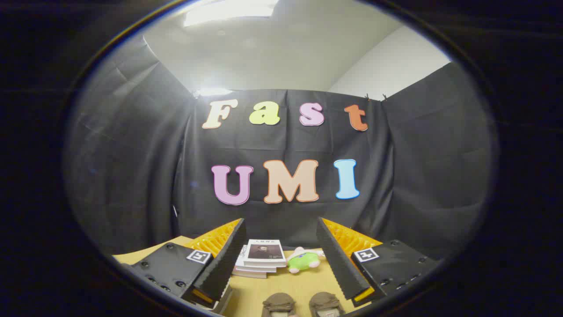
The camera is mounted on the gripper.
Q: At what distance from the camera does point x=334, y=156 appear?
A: 987 millimetres.
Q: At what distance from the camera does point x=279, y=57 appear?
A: 1478 millimetres.
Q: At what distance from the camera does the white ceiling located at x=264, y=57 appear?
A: 1458 millimetres.
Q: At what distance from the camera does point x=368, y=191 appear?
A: 886 millimetres.
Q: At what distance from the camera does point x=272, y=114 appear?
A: 1065 millimetres.
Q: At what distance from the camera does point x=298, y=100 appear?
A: 1096 millimetres.
